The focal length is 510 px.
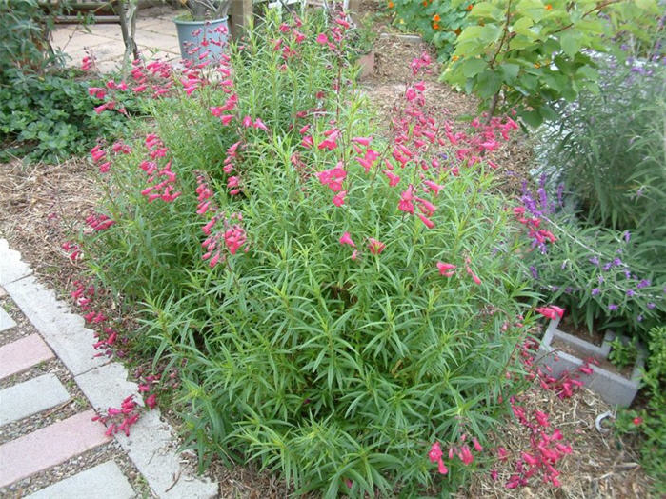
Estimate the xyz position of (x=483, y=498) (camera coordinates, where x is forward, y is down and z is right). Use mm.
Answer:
(1954, 947, 572)

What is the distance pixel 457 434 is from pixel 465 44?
2.00 m

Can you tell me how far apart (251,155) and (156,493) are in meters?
1.40

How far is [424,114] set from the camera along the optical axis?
223 centimetres

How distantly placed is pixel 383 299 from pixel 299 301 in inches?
11.2

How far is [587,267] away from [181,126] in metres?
2.12

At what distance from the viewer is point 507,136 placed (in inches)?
83.0

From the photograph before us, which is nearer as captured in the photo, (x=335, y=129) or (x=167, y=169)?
(x=335, y=129)

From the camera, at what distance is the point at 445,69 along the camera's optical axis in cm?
506

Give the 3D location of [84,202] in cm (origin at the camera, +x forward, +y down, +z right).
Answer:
(329, -30, -159)

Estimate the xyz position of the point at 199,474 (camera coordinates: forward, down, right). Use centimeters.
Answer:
(190, 83, -49)

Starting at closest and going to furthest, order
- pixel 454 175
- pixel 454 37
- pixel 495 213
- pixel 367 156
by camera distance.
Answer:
pixel 367 156 < pixel 495 213 < pixel 454 175 < pixel 454 37

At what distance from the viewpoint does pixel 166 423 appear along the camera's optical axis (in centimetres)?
207

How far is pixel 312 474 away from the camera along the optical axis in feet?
5.85

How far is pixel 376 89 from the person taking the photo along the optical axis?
16.2 feet

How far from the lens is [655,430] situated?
2.20m

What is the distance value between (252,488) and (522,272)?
1495 mm

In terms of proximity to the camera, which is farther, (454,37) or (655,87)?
(454,37)

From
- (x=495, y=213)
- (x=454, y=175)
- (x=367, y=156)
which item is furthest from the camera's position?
(x=454, y=175)

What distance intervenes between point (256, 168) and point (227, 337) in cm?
81

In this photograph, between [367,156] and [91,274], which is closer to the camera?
[367,156]

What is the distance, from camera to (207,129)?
250 cm

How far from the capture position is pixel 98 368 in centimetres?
228
